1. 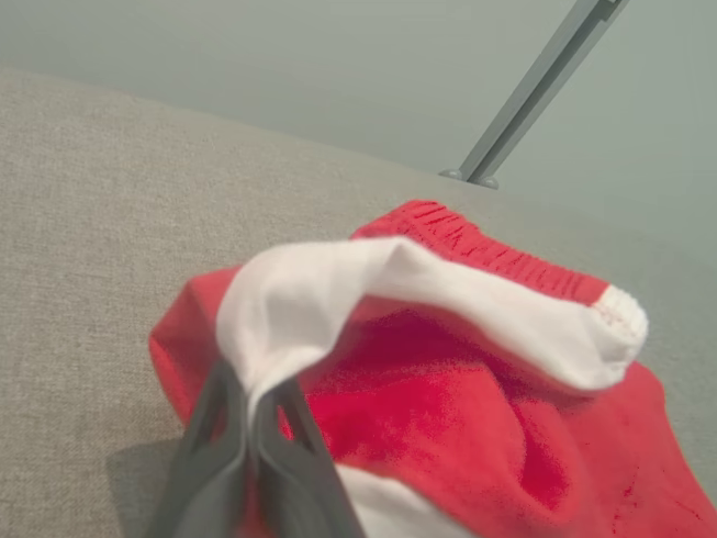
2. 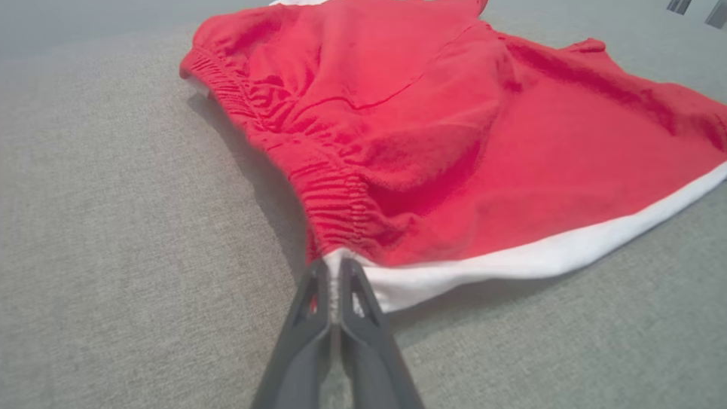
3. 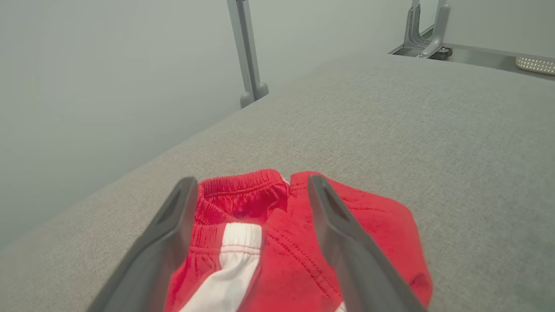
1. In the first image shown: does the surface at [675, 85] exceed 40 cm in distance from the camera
Yes
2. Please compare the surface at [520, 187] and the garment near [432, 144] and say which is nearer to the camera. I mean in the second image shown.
garment near [432, 144]
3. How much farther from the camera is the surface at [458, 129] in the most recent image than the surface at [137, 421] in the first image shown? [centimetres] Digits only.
18
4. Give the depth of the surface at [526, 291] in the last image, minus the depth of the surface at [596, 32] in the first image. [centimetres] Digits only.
-54
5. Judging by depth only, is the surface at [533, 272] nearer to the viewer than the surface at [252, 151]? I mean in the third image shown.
Yes
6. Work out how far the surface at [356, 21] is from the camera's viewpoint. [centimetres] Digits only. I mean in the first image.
62
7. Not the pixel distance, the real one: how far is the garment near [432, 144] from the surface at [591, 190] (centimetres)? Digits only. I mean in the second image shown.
9
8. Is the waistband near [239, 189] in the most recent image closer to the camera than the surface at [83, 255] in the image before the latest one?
No
